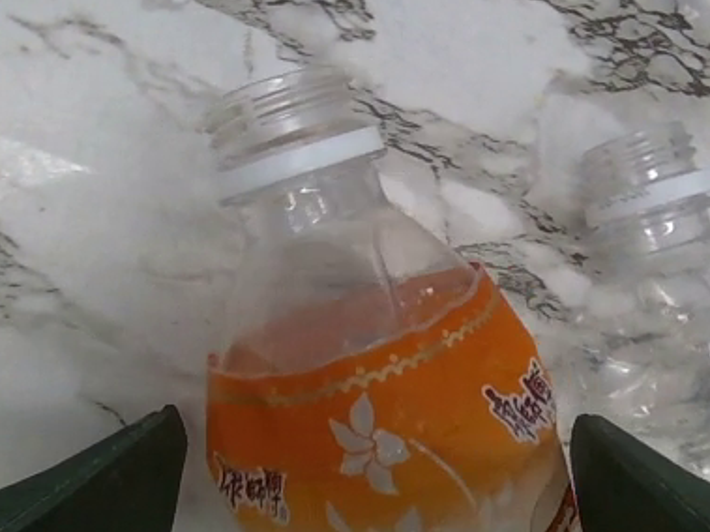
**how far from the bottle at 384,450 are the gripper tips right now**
Around 0.03 metres

